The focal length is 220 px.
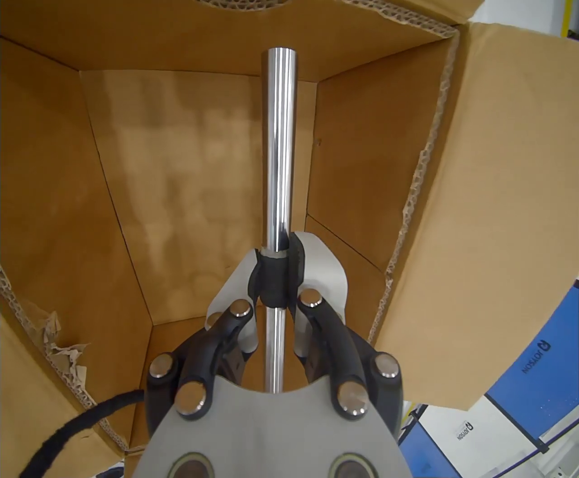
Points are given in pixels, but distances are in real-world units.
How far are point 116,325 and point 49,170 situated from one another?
14.1cm

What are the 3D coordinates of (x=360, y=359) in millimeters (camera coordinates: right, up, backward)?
(25, -40, -69)

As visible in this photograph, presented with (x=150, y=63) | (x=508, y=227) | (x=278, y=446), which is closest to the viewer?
(x=278, y=446)

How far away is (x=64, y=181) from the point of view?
0.469 feet

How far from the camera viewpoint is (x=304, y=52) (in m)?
0.144

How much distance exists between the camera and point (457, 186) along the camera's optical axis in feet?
0.417

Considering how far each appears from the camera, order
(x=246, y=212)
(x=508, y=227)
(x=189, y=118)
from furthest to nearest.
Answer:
(x=246, y=212) > (x=189, y=118) > (x=508, y=227)

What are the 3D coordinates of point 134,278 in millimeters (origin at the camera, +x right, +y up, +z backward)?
(-174, -49, -252)

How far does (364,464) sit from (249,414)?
0.028 m

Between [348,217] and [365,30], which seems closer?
[365,30]

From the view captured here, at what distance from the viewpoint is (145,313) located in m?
0.276

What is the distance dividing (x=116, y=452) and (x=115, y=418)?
28mm

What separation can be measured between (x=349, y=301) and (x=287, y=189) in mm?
154

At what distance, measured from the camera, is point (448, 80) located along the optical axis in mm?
111

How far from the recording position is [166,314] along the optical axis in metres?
0.295

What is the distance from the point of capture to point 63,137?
144mm

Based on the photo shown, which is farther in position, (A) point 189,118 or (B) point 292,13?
(A) point 189,118

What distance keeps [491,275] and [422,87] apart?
13.5 centimetres

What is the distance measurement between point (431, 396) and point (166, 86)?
0.396 metres

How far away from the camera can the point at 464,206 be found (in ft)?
0.430

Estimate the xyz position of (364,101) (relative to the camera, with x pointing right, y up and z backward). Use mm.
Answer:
(65, 109, -169)

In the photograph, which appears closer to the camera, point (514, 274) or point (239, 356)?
point (239, 356)

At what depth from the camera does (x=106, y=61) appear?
0.149 m
